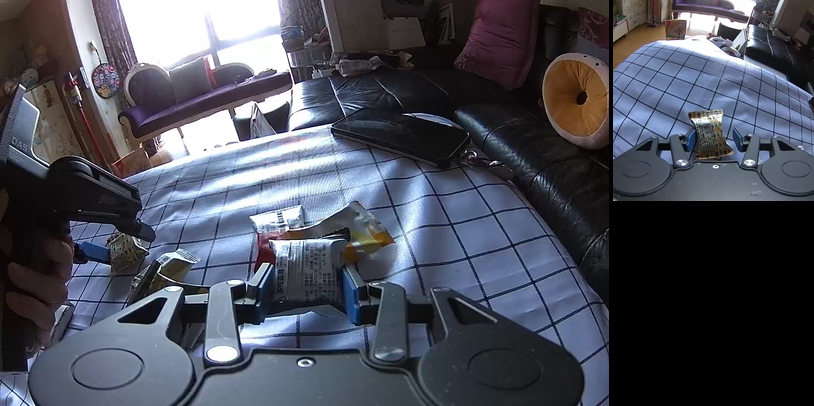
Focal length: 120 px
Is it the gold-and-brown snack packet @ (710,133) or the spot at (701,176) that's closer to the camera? Of the gold-and-brown snack packet @ (710,133) and the spot at (701,176), the shallower in depth is the spot at (701,176).
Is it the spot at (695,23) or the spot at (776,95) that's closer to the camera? Of the spot at (695,23) and the spot at (776,95), the shallower in depth is the spot at (776,95).
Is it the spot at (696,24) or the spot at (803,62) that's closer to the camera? Of the spot at (696,24) and the spot at (803,62), the shallower in depth is the spot at (803,62).
